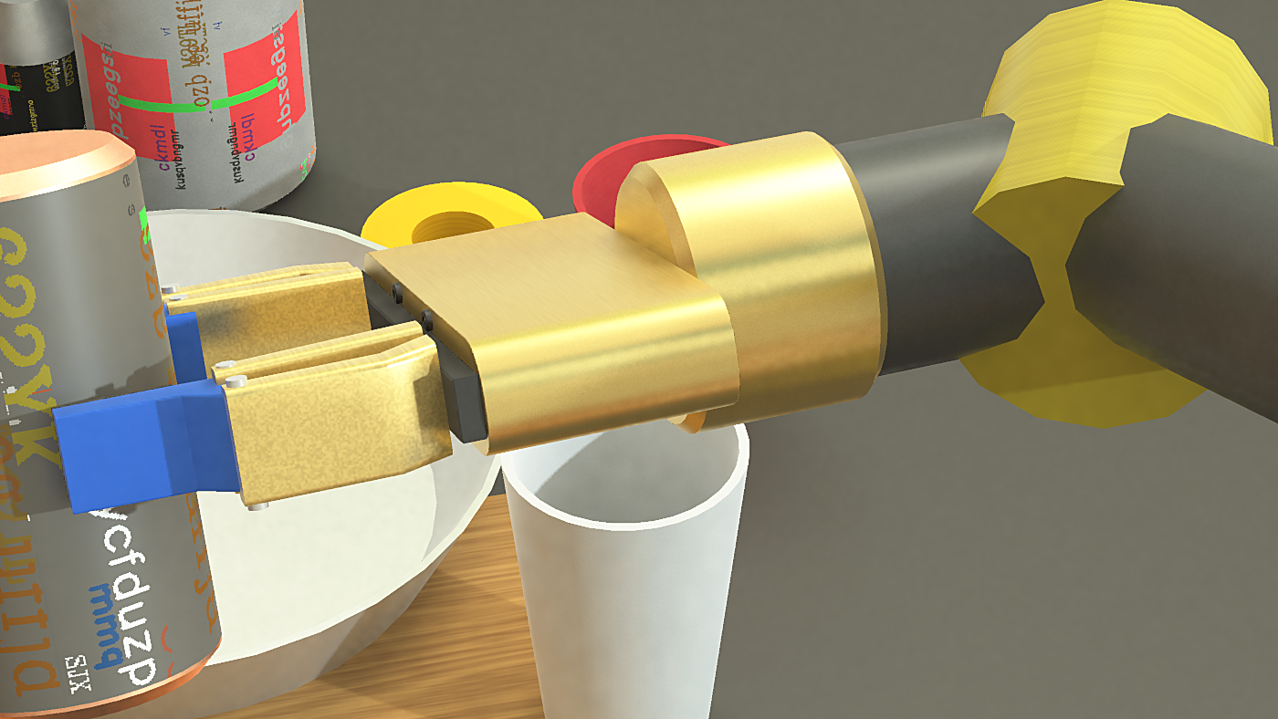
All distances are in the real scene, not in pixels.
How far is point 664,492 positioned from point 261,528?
16.3 centimetres

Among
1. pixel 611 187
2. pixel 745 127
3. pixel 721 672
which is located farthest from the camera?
pixel 745 127

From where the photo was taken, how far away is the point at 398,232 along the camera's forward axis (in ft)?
3.591

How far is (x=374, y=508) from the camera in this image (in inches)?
39.12

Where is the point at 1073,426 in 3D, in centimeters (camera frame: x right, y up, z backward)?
(15.5, -2.4, -103.4)

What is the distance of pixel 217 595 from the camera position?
0.960 m

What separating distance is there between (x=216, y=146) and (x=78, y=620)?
49.3cm

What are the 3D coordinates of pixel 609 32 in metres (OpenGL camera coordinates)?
(-0.013, 0.139, -1.238)

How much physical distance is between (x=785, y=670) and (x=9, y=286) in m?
0.391

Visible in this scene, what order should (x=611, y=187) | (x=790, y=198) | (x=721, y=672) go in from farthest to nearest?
1. (x=611, y=187)
2. (x=721, y=672)
3. (x=790, y=198)

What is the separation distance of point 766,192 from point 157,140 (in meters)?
0.484

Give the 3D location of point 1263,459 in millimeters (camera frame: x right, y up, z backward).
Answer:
(219, -35, -1020)

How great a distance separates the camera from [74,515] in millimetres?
626

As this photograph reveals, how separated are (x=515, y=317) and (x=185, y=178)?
50.3cm

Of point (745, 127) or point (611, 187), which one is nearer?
point (611, 187)

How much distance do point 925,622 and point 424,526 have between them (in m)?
0.172

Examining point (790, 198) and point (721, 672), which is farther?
point (721, 672)

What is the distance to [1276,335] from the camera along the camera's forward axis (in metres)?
0.598

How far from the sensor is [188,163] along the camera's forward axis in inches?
43.53

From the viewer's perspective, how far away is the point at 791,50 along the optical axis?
122.7 cm

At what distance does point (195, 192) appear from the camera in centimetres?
111.4

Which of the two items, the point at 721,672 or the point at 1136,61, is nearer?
the point at 1136,61

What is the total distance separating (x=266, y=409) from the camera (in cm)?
60.6
